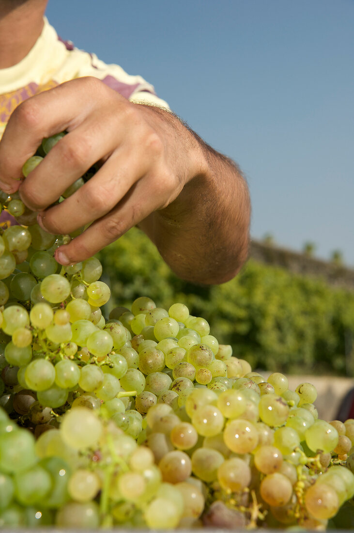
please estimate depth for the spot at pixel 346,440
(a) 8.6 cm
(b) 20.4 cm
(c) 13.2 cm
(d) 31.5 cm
d
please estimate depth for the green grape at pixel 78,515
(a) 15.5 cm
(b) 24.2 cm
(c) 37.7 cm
b
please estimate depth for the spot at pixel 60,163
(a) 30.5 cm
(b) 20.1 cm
a
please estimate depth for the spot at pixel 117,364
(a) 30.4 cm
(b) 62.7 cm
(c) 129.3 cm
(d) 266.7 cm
a
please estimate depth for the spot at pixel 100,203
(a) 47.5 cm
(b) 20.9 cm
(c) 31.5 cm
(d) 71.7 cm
c
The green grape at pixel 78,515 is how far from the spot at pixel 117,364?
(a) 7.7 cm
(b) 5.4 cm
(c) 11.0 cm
a
